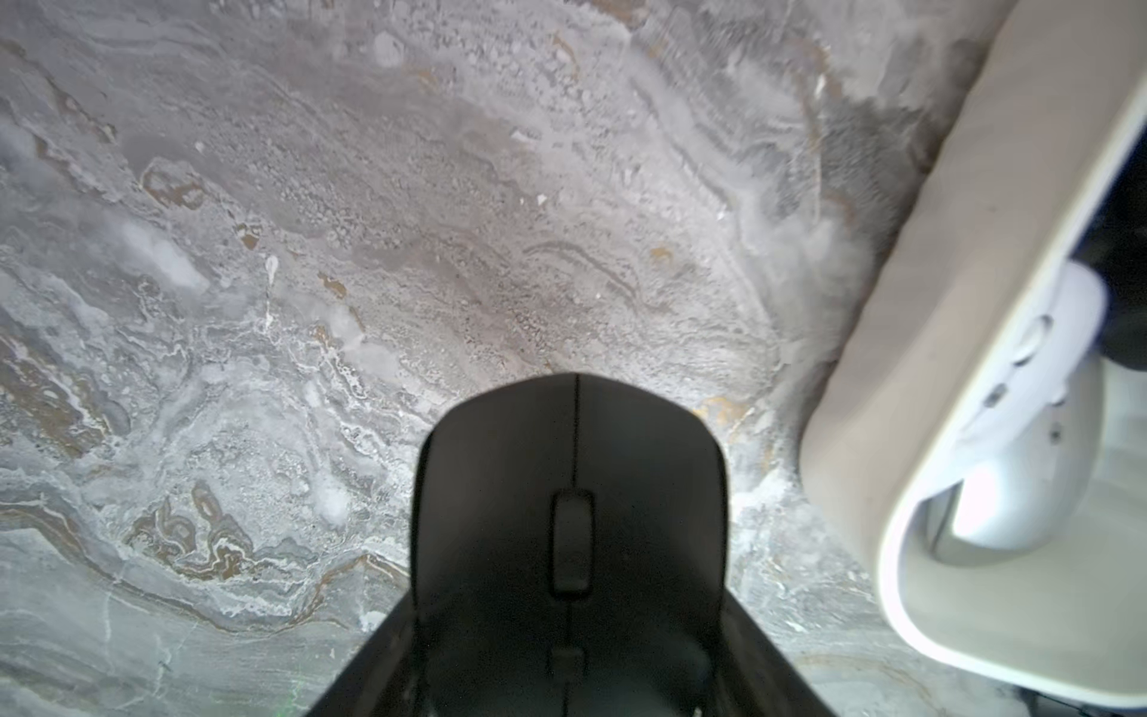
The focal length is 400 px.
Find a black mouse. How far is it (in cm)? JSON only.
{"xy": [543, 496], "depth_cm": 6.4}
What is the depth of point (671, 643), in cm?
6.7
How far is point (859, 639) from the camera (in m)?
0.215
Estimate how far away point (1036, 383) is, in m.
0.134
